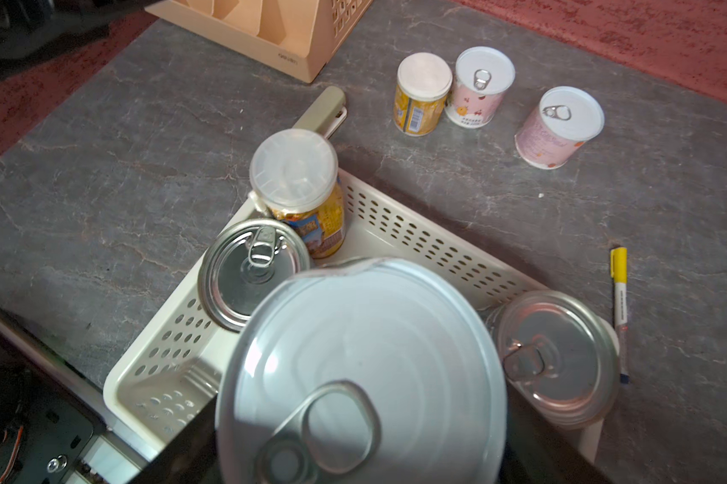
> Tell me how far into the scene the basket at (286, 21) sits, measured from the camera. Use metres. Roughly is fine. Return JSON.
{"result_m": 0.43}
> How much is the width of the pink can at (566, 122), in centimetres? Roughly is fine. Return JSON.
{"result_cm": 7}
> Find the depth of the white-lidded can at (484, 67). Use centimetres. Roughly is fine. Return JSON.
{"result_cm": 37}
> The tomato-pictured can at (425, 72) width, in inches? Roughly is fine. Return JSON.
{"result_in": 2}
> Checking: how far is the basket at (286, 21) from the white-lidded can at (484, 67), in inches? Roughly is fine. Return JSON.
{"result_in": 12}
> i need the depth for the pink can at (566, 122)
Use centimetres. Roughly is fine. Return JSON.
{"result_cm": 34}
